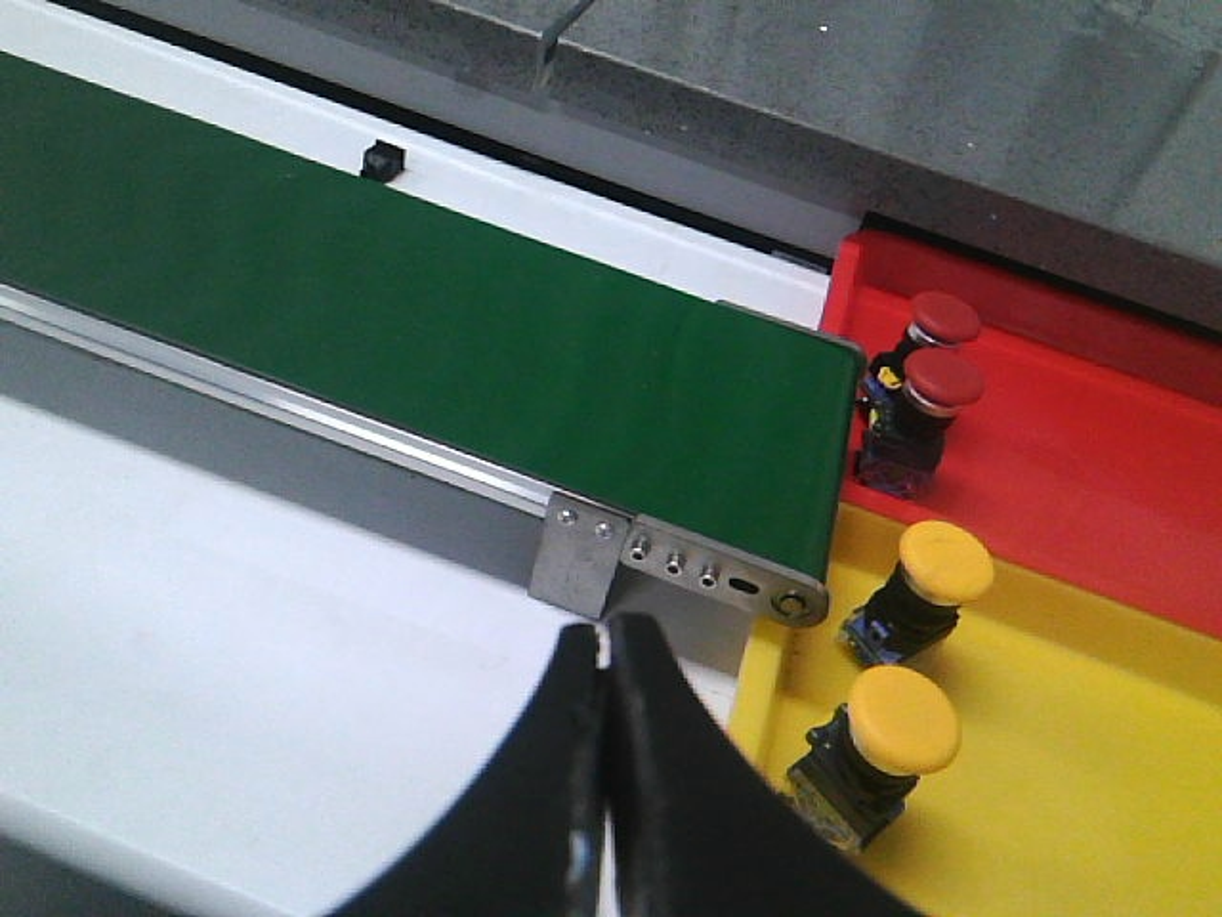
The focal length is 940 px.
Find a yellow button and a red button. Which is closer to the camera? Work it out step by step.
Yellow button: pixel (902, 717), depth ≈ 30.9 cm
Red button: pixel (944, 316), depth ≈ 48.2 cm
Comparison: 30.9 < 48.2
Answer: yellow button
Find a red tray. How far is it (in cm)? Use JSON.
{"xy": [1083, 469], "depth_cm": 53.8}
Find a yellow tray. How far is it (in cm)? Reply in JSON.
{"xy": [1075, 803], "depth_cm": 38.6}
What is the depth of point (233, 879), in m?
0.31
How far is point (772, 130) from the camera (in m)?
0.57
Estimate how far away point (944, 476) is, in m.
0.51
